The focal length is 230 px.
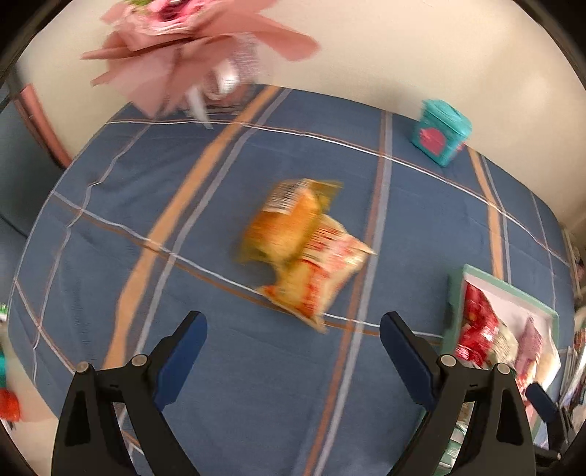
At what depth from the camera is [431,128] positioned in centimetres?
25.4

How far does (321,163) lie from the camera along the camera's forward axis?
0.881 ft

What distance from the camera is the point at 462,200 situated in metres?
0.26

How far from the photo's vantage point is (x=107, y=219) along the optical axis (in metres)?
0.23

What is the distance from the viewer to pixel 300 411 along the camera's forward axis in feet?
0.52

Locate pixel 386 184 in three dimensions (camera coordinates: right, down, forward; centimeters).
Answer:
(12.0, -8.5, 25.8)

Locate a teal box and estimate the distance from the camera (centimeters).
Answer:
(441,134), 24.6 centimeters

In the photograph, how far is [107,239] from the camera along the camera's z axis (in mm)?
219

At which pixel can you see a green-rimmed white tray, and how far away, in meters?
(456, 293), 0.187 meters

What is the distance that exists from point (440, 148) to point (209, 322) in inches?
15.31

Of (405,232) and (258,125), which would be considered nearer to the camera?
(405,232)

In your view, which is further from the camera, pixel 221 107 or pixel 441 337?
pixel 221 107

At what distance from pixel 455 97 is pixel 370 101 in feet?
0.58

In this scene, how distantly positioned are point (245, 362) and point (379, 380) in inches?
4.84

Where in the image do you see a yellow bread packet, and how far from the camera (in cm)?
(289, 216), 18.4 cm

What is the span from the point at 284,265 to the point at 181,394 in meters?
0.16

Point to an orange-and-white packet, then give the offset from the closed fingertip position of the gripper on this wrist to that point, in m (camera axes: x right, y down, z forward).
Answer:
[319, 275], offset (0.022, -0.016, 0.045)

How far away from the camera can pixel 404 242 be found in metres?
0.23

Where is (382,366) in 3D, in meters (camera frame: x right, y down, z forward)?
(0.084, 0.106, 0.177)

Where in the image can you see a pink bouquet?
(194, 55)

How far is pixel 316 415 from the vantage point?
158 mm

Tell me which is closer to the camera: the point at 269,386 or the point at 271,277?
the point at 269,386
